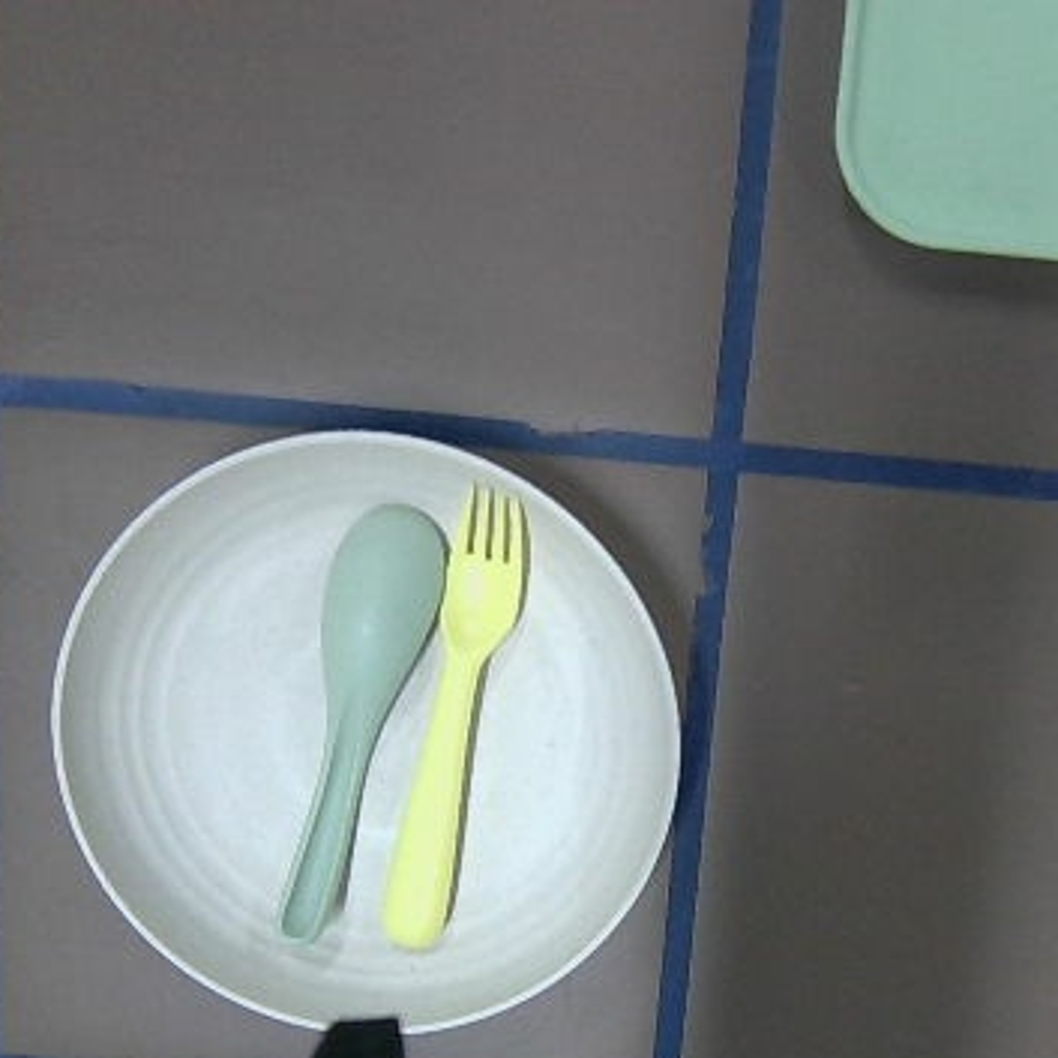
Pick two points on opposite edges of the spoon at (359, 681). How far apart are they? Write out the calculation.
Actual span ≈ 15.5 cm
Edges: (295, 939), (404, 506)
Span in the image = √((404 − 295)² + (939 − 506)²) = 447 px
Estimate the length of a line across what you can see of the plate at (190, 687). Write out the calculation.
Actual span ≈ 20.2 cm
Edges: (52, 731), (675, 731)
Span in the image = 675 − 52 = 623 px
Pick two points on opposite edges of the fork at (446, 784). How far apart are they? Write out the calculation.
Actual span ≈ 15.6 cm
Edges: (415, 949), (502, 495)
Span in the image = √((502 − 415)² + (949 − 495)²) = 462 px
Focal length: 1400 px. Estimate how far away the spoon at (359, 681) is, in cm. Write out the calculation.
Distance = focal length × actual span ÷ span in the image = 1400 × 15.5 ÷ 447 = 48.5 cm
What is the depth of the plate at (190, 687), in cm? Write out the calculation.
Distance = focal length × actual span ÷ span in the image = 1400 × 20.2 ÷ 623 = 45.4 cm
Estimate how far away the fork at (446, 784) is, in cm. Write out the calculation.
Distance = focal length × actual span ÷ span in the image = 1400 × 15.6 ÷ 462 = 47.3 cm
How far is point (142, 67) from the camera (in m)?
0.43
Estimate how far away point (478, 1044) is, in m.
0.50
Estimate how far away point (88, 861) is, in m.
0.48
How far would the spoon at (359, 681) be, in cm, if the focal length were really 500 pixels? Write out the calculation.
Distance = focal length × actual span ÷ span in the image = 500 × 15.5 ÷ 447 = 17.3 cm
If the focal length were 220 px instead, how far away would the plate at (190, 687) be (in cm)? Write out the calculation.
Distance = focal length × actual span ÷ span in the image = 220 × 20.2 ÷ 623 = 7.1 cm
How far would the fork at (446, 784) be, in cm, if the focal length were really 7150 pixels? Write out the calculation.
Distance = focal length × actual span ÷ span in the image = 7150 × 15.6 ÷ 462 = 241.4 cm
